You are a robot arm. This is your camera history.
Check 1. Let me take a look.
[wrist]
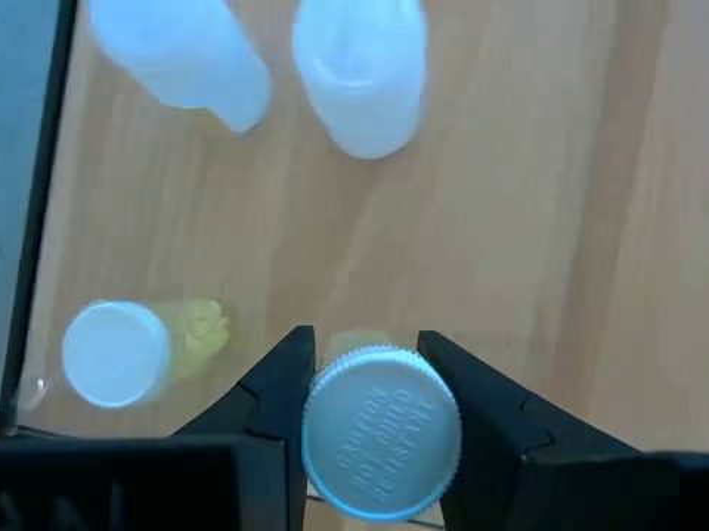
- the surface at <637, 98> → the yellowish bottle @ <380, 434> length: 19.9 cm
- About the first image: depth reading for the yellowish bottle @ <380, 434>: 7.3 cm
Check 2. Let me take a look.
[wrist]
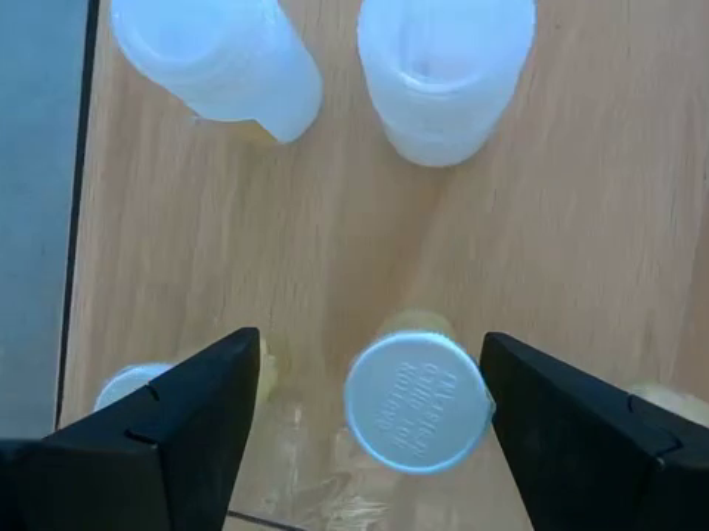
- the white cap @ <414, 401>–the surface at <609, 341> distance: 8.1 cm
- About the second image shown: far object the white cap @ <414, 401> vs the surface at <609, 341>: the surface at <609, 341>
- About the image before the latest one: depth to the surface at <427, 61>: 16.6 cm
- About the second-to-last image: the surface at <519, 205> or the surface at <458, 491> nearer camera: the surface at <458, 491>
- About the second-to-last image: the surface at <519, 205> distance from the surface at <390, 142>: 5.0 cm
